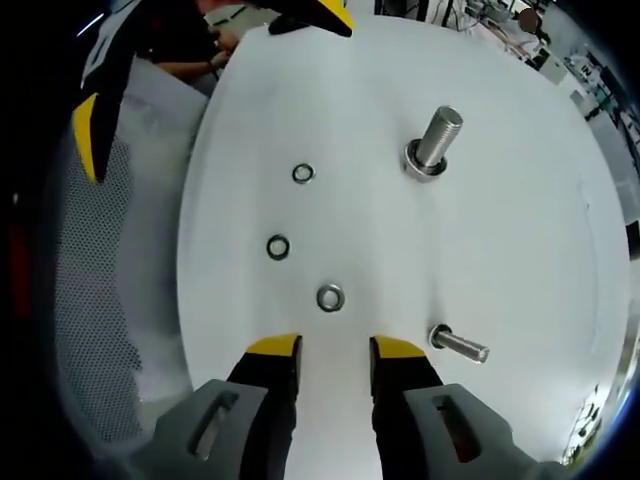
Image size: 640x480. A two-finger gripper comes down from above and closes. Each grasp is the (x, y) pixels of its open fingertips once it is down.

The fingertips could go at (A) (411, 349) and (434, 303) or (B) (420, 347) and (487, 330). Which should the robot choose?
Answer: B

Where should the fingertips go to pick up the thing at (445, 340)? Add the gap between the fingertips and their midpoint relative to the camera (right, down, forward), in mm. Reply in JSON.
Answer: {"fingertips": [[445, 364], [468, 321]], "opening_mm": 31, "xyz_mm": [81, 62, 104]}

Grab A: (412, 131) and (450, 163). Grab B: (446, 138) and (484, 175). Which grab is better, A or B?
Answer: A

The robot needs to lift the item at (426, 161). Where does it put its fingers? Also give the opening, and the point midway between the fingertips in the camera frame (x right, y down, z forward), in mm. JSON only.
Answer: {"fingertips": [[409, 129], [458, 160]], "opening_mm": 42, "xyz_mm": [75, -71, 124]}

